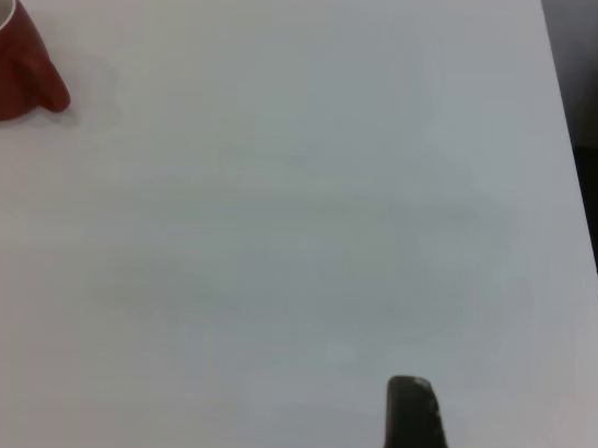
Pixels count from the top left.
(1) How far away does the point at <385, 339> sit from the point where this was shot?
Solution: Roughly 488 mm from the viewpoint.
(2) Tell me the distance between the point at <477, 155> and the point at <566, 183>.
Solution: Around 77 mm, point to point.
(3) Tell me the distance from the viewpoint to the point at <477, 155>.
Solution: That's 577 mm.
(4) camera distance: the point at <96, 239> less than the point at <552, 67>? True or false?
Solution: True
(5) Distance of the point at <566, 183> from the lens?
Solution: I'd estimate 565 mm.
